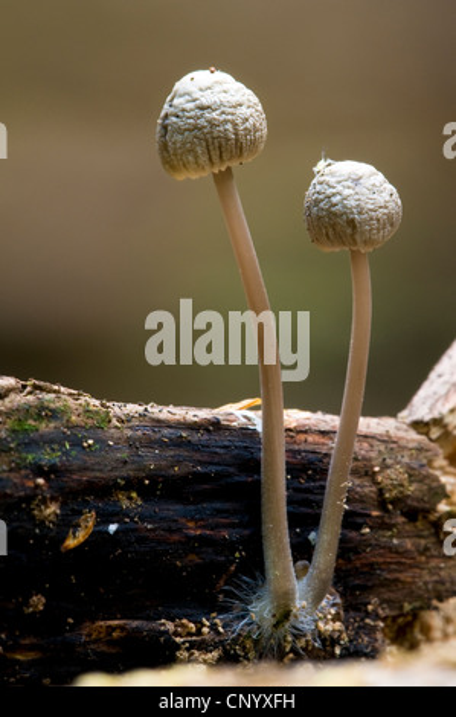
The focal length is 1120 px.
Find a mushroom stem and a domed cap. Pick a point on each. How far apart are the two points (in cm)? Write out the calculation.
Mushroom stem: at (272, 411), depth ≈ 10.3 cm
Domed cap: at (209, 125), depth ≈ 9.5 cm
Difference across the image ≈ 2.5 cm
Depth difference = 10.3 - 9.5 = 0.8 cm
Total distance = √(difference across the image² + depth difference²) = √(2.5² + 0.8²) = 2.6 cm
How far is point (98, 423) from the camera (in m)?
0.104
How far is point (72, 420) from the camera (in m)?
0.103
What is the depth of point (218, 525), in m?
0.106
